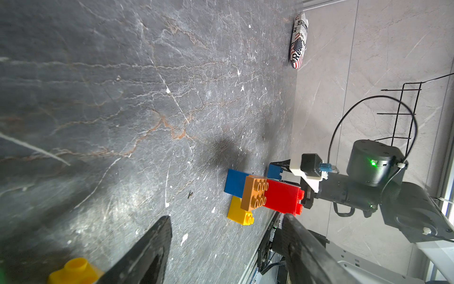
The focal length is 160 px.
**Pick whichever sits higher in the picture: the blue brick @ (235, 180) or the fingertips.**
The blue brick @ (235, 180) is higher in the picture.

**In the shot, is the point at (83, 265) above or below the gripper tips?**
In the shot, the point at (83, 265) is below the gripper tips.

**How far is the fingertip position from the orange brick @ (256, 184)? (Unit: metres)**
0.074 m away.

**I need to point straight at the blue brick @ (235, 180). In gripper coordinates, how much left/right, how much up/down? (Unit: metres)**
Move the gripper 0.014 m to the right and 0.066 m down.

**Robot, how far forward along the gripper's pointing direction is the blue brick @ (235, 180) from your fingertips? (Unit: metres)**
About 0.111 m along the axis.

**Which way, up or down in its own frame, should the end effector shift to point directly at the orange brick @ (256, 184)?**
It's down.

